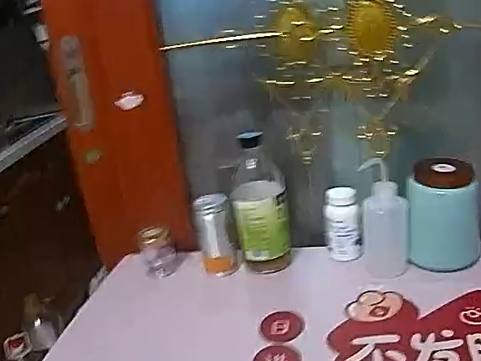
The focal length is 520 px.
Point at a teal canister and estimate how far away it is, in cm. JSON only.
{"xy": [442, 188], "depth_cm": 65.0}
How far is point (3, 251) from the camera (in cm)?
152.3
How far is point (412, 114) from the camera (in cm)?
73.1
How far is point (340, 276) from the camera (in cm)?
72.4
